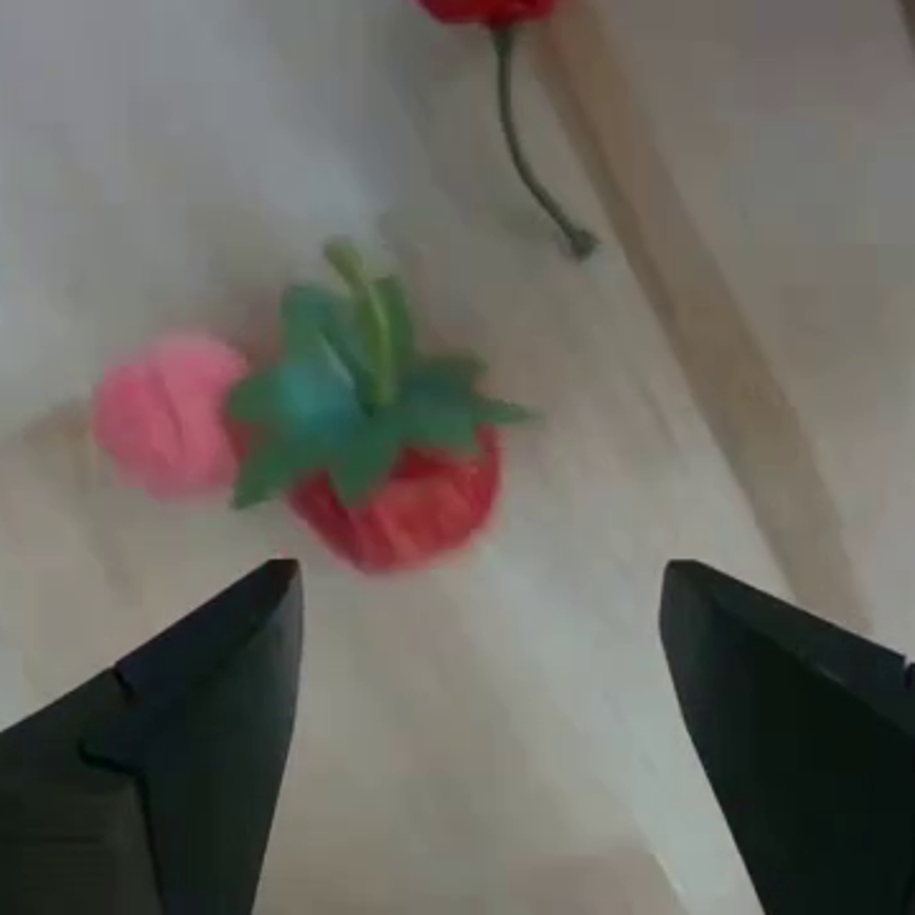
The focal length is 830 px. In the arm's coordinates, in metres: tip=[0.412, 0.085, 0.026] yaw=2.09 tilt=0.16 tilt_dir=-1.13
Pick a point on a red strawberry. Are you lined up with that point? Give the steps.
Red strawberry: pixel (392, 484)
Where the gripper would land: (522, 501)
Gap right in the picture ≈ -0.016 m
Gap up in the picture ≈ 0.014 m
Picture right, in the arm's axes = (cos(yaw), sin(yaw)) = (cos(2.09), sin(2.09)) = (-0.496, 0.868)
Picture up, in the arm's axes = (-sin(yaw), cos(yaw)) = (-0.868, -0.496)
Move = gap right * picture right + gap up * picture up = -0.016 * (-0.496, 0.868) + 0.014 * (-0.868, -0.496) = (-0.004, -0.021) m
New position = tip + move = (0.412, 0.085) + (-0.004, -0.021) = (0.408, 0.064) m
Distance to move = sqrt((-0.004)^2 + (-0.021)^2) = 0.021 m
Lined up (within 0.02 m)? 0.021 >= 0.02, so no
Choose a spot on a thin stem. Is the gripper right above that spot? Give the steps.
Thin stem: pixel (504, 97)
Where the gripper would land: (522, 501)
Gap right in the picture ≈ -0.005 m
Gap up in the picture ≈ 0.063 m
Picture right, in the arm's axes = (cos(yaw), sin(yaw)) = (cos(2.09), sin(2.09)) = (-0.496, 0.868)
Picture up, in the arm's axes = (-sin(yaw), cos(yaw)) = (-0.868, -0.496)
Move = gap right * picture right + gap up * picture up = -0.005 * (-0.496, 0.868) + 0.063 * (-0.868, -0.496) = (-0.052, -0.036) m
New position = tip + move = (0.412, 0.085) + (-0.052, -0.036) = (0.360, 0.049) m
Distance to move = sqrt((-0.052)^2 + (-0.036)^2) = 0.063 m
Lined up (within 0.02 m)? 0.063 >= 0.02, so no
